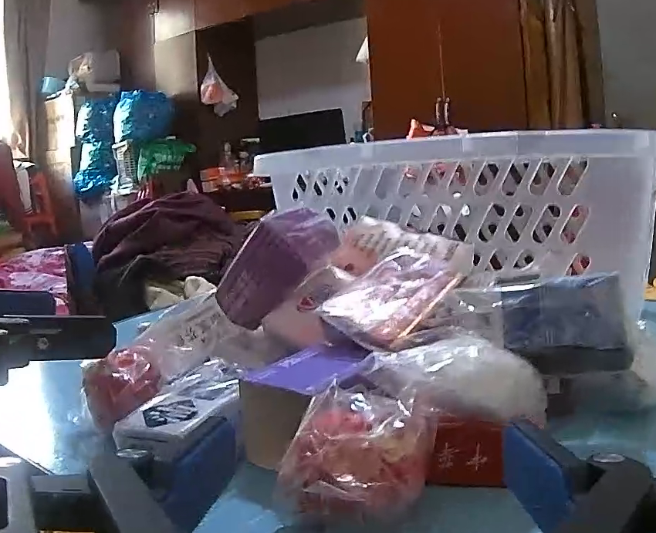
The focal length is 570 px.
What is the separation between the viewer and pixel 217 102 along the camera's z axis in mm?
3435

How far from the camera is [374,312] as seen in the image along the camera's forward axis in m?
0.242

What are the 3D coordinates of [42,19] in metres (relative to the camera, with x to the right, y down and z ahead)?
(-2.088, -1.793, 3.535)

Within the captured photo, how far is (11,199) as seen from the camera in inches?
120.97

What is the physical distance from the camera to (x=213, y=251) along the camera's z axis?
1579 millimetres

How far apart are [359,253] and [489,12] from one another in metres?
2.501

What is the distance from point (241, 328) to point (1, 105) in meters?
3.952

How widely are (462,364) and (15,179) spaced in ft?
11.850

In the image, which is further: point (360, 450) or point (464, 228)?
point (464, 228)

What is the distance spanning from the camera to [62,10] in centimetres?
364.7

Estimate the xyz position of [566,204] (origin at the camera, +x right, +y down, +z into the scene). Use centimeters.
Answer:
(12.8, -3.5, 29.1)

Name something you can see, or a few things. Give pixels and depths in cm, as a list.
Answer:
- pink pompom bag (355, 455): 16.4 cm

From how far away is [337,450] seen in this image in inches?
6.50

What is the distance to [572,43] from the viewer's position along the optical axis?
101.54 inches

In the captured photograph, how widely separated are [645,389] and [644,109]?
8.881 feet

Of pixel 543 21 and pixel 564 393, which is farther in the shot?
pixel 543 21

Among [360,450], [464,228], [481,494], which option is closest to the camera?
[360,450]

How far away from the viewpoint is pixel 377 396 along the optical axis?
18.7 centimetres
